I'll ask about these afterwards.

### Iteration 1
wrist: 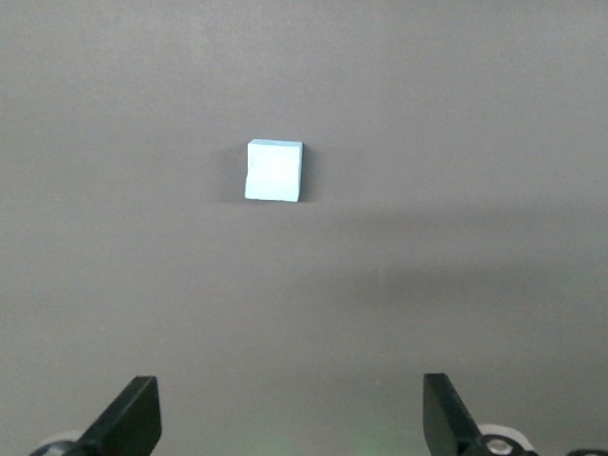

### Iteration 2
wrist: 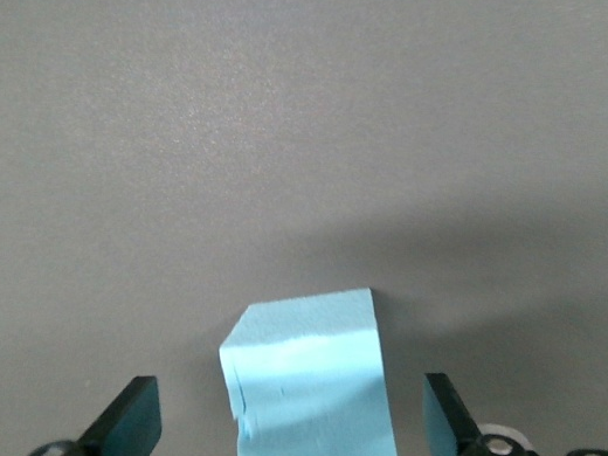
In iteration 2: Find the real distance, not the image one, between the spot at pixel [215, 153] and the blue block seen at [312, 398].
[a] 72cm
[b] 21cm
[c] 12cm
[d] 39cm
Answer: c

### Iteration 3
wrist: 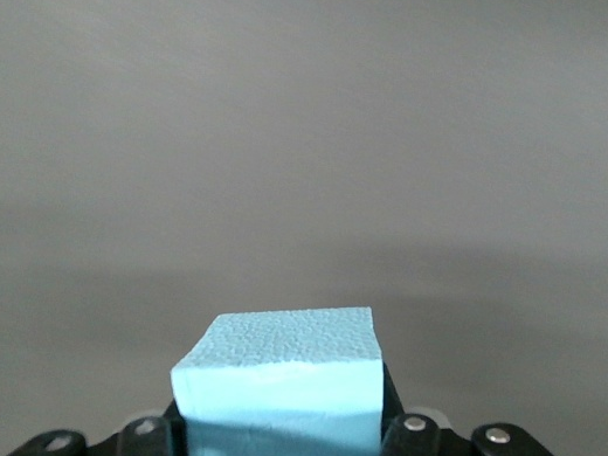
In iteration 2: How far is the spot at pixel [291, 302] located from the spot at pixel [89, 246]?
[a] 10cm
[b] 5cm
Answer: a
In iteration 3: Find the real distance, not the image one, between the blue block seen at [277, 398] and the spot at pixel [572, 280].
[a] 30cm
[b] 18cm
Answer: a
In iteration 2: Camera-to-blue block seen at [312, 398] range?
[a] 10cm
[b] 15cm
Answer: b
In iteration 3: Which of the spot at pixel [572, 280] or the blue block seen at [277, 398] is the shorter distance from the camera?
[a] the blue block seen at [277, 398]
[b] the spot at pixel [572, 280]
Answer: a
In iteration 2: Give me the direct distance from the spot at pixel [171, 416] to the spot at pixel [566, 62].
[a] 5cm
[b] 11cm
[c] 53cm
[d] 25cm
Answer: d
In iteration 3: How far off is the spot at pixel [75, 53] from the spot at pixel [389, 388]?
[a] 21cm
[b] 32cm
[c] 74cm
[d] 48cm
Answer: b
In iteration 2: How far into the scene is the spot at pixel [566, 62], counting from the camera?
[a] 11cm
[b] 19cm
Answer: b
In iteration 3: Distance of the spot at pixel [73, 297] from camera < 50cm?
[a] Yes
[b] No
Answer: a
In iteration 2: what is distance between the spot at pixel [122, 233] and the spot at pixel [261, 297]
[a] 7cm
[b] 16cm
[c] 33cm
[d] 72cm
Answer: a
